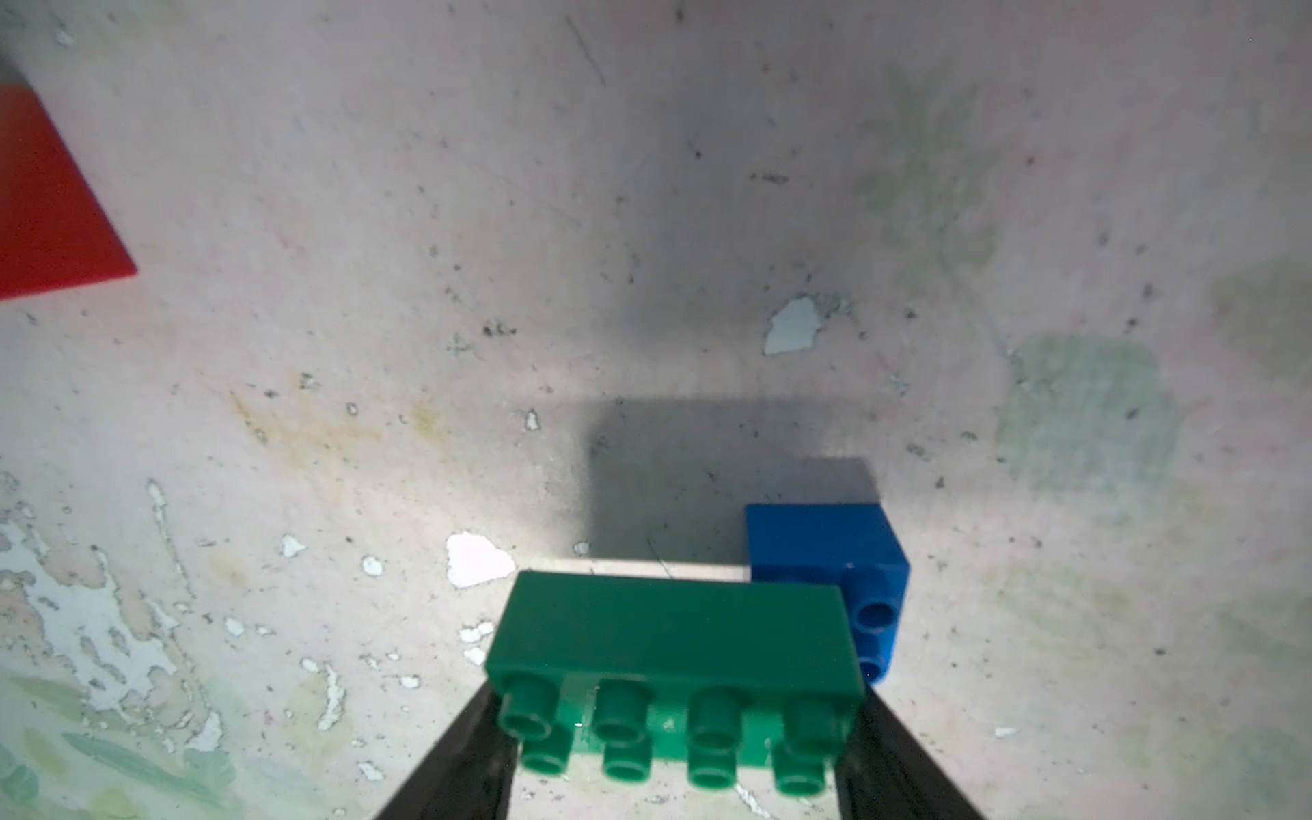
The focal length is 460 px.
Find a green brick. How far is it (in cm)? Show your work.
Position in the image: (622, 661)
Edge pixels: (489, 675), (863, 693)
Size in pixels = √((863 - 489)² + (693 - 675)²) = 374 px
Physical size ≈ 5.9 cm
Depth = focal length · physical size / size in pixels = 460 · 5.9 / 374 = 7.3 cm
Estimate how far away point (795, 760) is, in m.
0.08
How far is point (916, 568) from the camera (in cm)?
11.5
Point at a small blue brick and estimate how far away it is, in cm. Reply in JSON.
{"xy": [808, 542], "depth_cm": 9.8}
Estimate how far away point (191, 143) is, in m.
0.09
